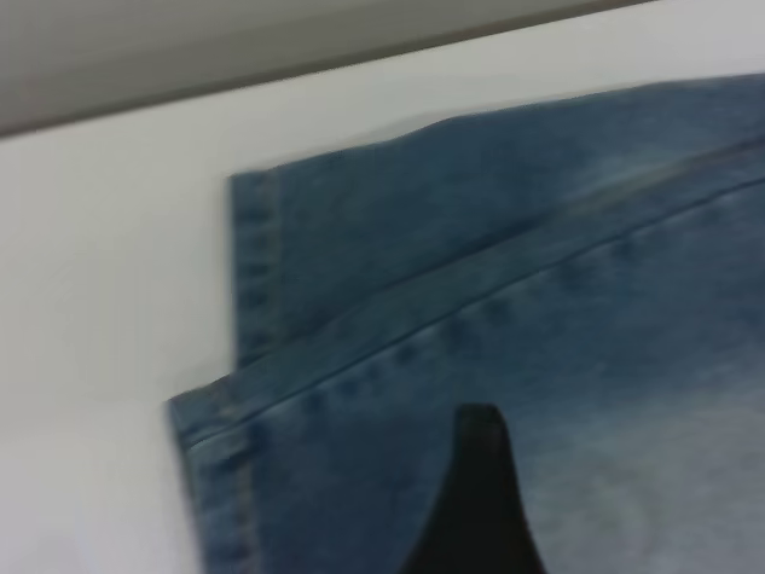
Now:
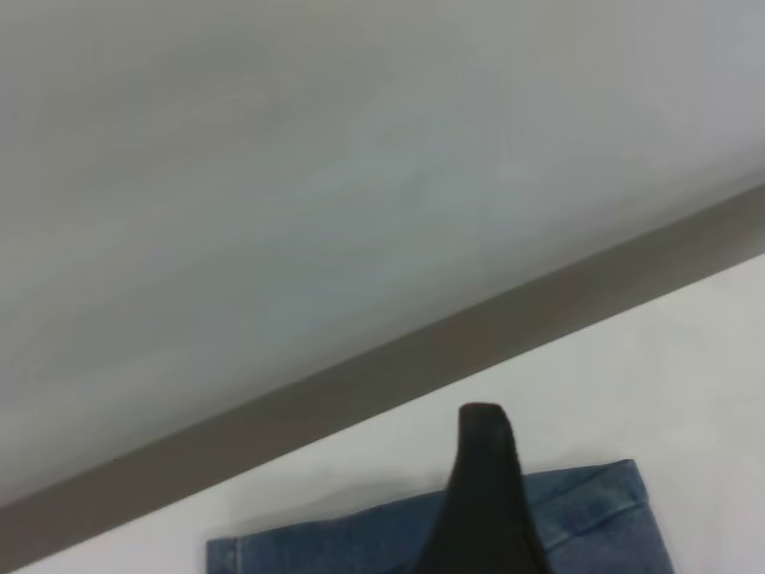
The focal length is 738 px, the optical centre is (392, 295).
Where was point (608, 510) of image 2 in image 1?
out of view
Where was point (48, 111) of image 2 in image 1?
out of view
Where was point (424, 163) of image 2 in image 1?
out of view
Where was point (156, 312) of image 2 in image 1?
out of view
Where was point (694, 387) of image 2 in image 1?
out of view
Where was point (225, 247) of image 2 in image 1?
out of view
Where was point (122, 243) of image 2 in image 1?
out of view
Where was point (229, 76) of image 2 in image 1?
out of view
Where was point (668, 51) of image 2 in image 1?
out of view
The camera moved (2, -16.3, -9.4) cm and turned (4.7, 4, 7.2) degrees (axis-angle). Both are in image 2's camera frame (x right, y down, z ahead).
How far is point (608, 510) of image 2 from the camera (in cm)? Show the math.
In image 1: out of view, so can't triangulate
Depth: about 41.5 cm
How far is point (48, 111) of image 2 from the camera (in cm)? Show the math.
In image 1: out of view, so can't triangulate
Depth: about 45.8 cm
